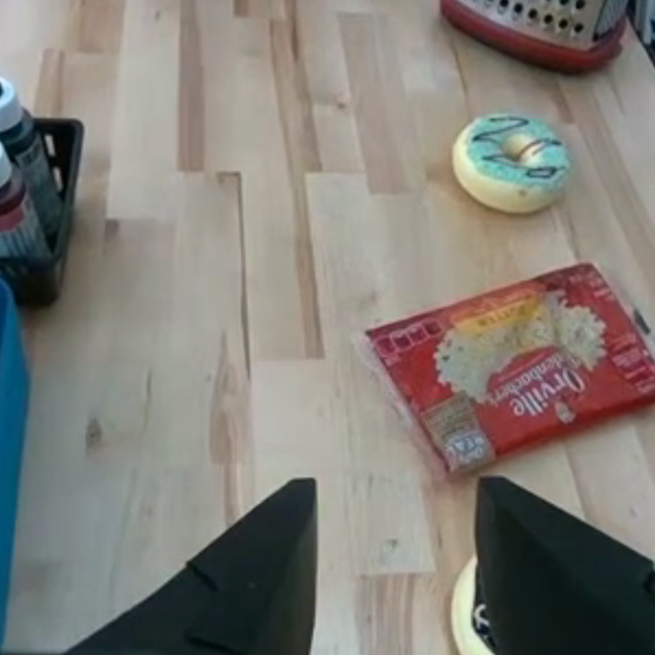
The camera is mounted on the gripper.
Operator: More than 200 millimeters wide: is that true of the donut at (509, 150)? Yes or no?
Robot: No
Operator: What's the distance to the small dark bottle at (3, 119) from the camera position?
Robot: About 359 millimeters
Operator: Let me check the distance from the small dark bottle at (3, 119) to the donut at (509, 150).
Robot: About 321 millimeters
